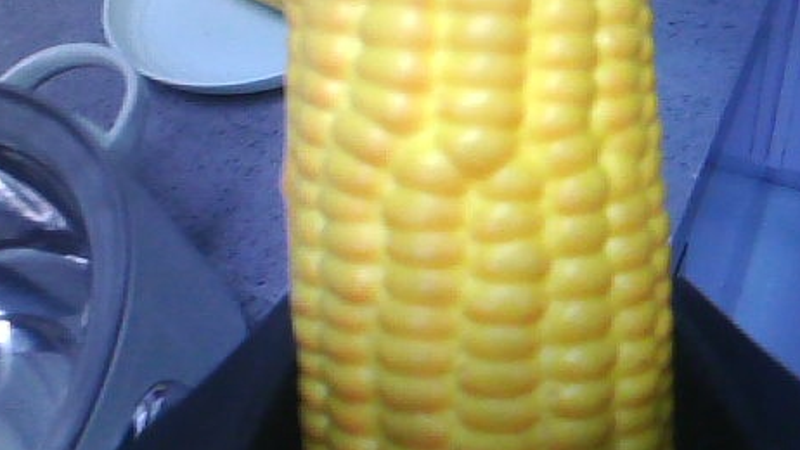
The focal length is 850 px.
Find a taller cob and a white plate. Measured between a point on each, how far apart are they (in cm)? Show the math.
Taller cob: at (478, 227), depth ~ 8.6 cm
White plate: at (189, 33), depth ~ 52.3 cm
Difference in the image plane ~ 18.9 cm
Depth difference = 52.3 - 8.6 = 43.7 cm
Distance = sqrt(difference in the image plane**2 + depth difference**2) = sqrt(18.9**2 + 43.7**2) = 47.6 cm
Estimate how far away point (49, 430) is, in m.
0.235
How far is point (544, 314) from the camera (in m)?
0.088
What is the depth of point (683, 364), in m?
0.094
